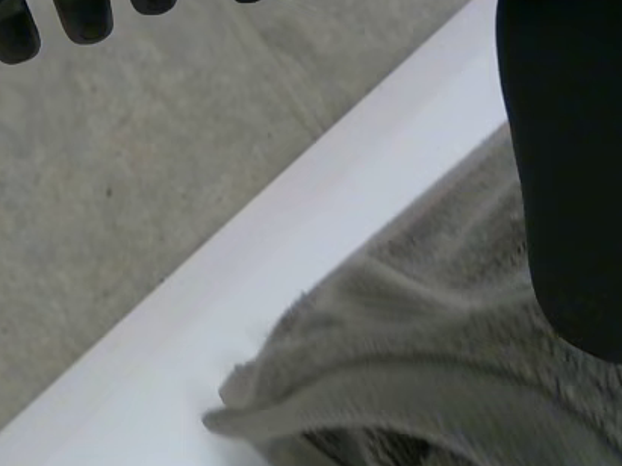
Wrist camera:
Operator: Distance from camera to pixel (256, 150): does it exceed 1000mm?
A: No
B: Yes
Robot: A
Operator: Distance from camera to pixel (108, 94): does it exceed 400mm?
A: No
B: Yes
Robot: B
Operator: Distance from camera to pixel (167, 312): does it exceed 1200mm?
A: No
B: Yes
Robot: A
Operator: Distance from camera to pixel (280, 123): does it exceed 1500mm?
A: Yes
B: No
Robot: B
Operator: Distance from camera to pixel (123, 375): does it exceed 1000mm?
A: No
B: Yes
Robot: A
